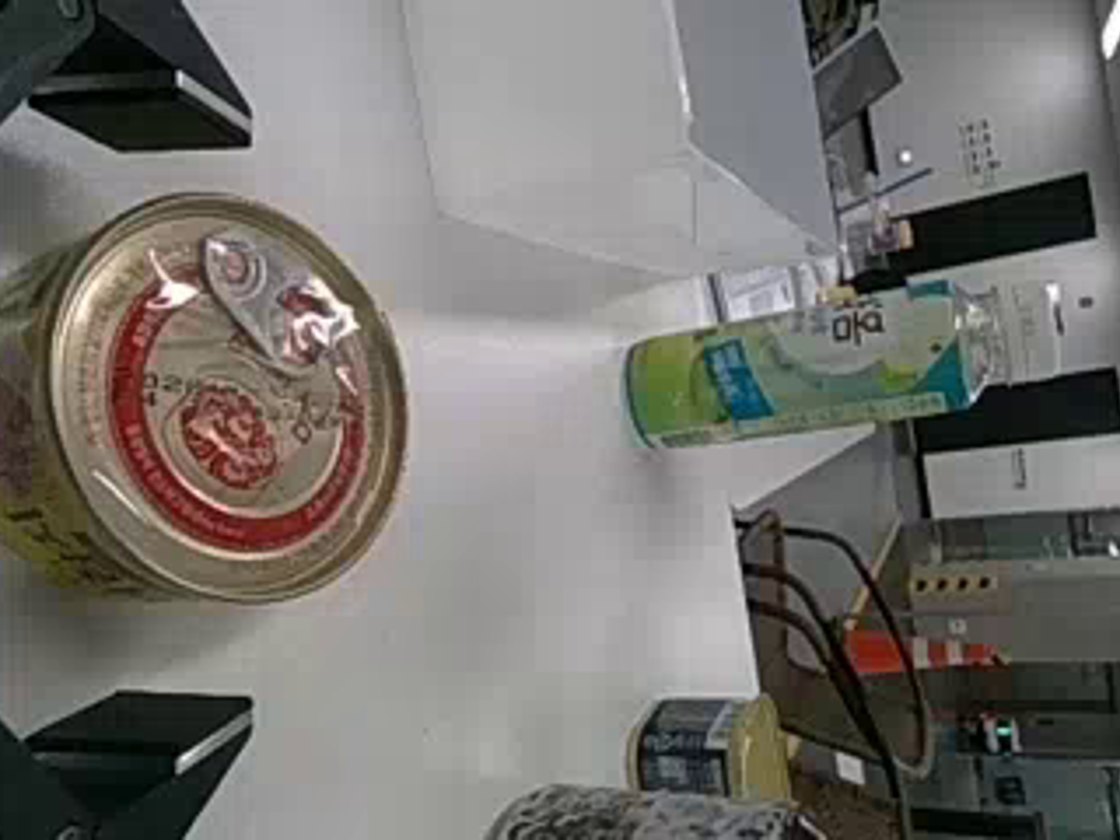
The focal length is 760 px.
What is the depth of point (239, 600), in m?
0.131
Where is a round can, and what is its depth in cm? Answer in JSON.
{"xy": [201, 425], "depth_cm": 13.0}
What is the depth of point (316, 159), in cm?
20.3
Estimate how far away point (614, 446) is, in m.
0.339
